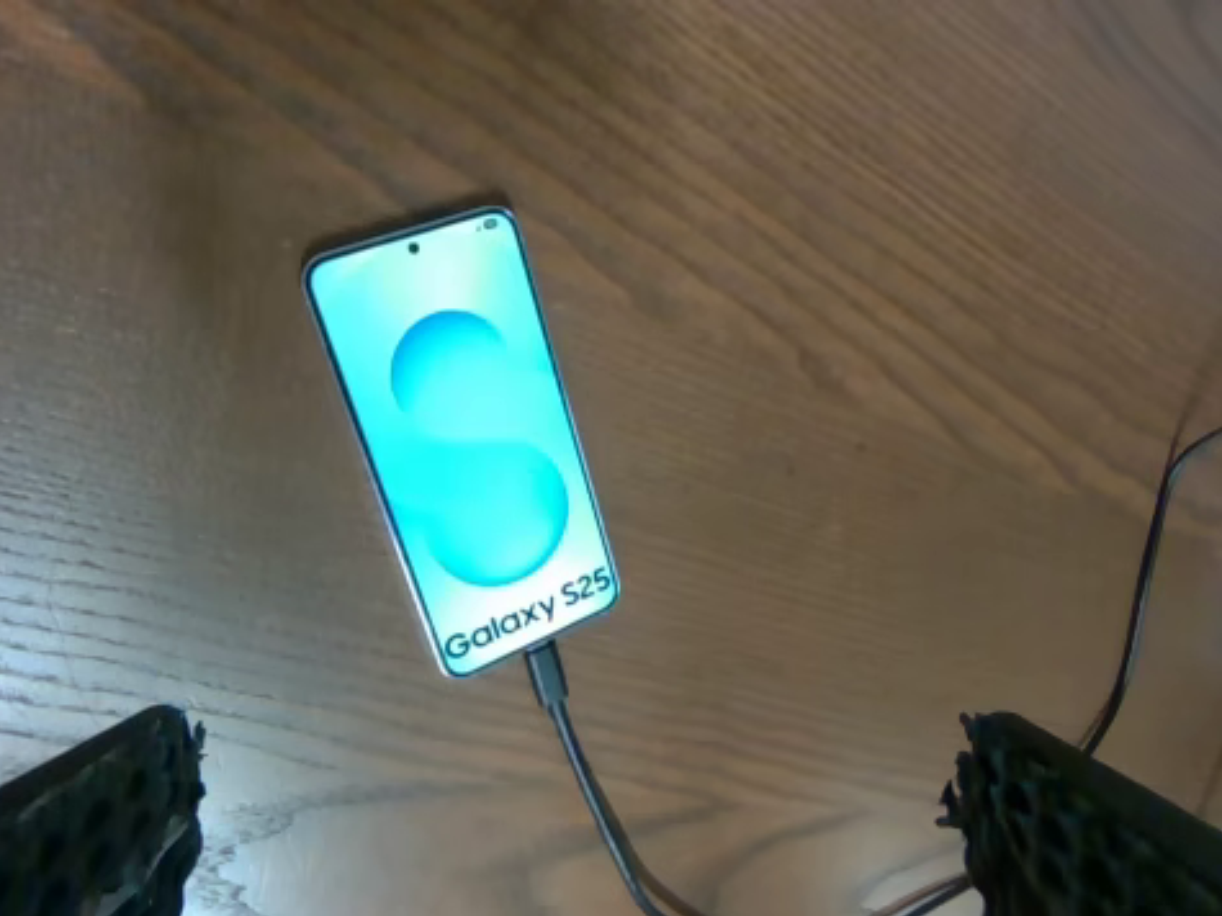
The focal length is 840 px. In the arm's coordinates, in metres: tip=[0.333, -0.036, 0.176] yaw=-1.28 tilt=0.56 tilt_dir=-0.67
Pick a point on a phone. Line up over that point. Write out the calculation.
Phone: at (423, 297)
Where the gripper would land: (295, 491)
Gap right in the image ≈ 0.038 m
Gap up in the image ≈ 0.060 m
Image right, in the arm's axes = (cos(yaw), sin(yaw)) = (cos(-1.28), sin(-1.28)) = (0.287, -0.958)
Image up, in the arm's axes = (-sin(yaw), cos(yaw)) = (0.958, 0.287)
Move = gap right × image right + gap up × image up = 0.038 × (0.287, -0.958) + 0.060 × (0.958, 0.287) = (0.068, -0.019) m
Goal = tip + move = (0.333, -0.036) + (0.068, -0.019) = (0.401, -0.055) m
Distance to move = √(0.068² + (-0.019)²) = 0.071 m
Lined up before the move (within 0.02 m)? 0.071 ≥ 0.02, so no
